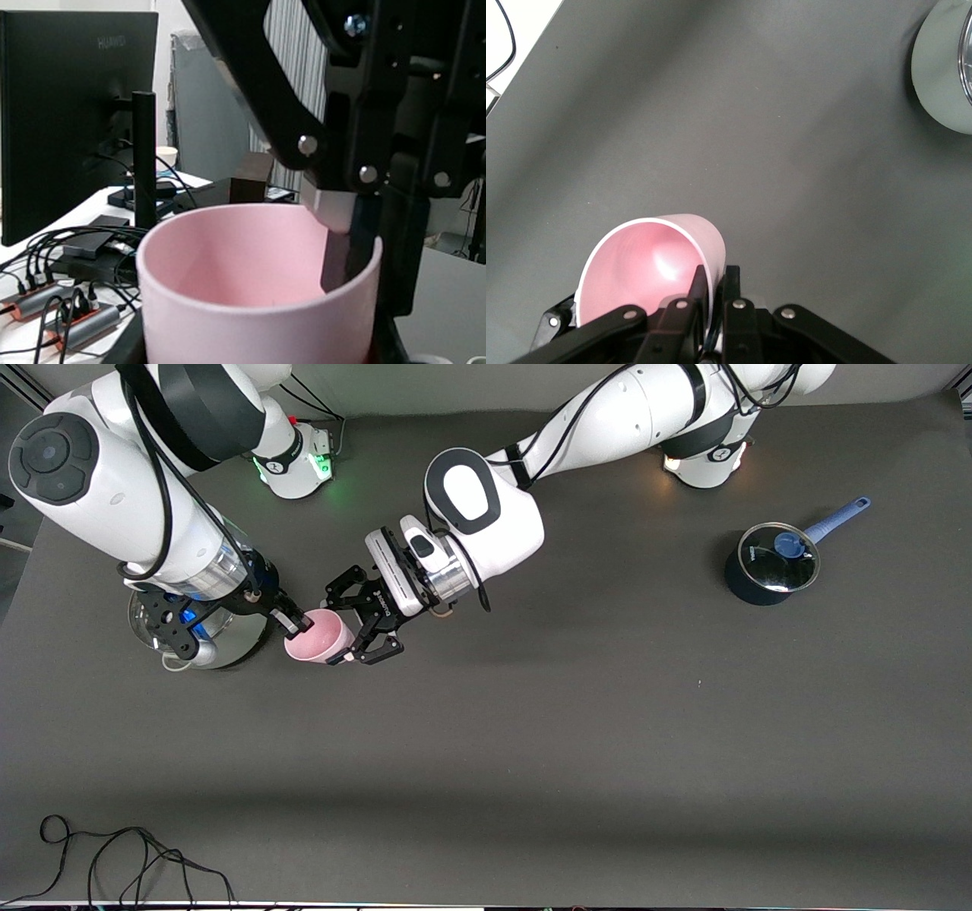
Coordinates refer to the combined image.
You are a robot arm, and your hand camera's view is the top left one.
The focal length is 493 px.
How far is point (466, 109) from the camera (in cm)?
13.7
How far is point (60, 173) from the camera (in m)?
0.764
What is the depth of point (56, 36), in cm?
69.1
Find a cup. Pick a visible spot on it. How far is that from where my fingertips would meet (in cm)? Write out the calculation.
Where the fingertips would meet: pixel (265, 348), depth: about 16.4 cm
Cup: pixel (254, 349), depth: about 10.1 cm
Ahead = object depth - fingertip depth = 10.1 - 16.4 = -6.3 cm
Right of the fingertips: about 0.2 cm
Down from the fingertips: about -2.4 cm
Total distance = sqrt(ahead^2 + right^2 + down^2) = sqrt((-6.3)^2 + 0.2^2 + (-2.4)^2) = 6.7 cm
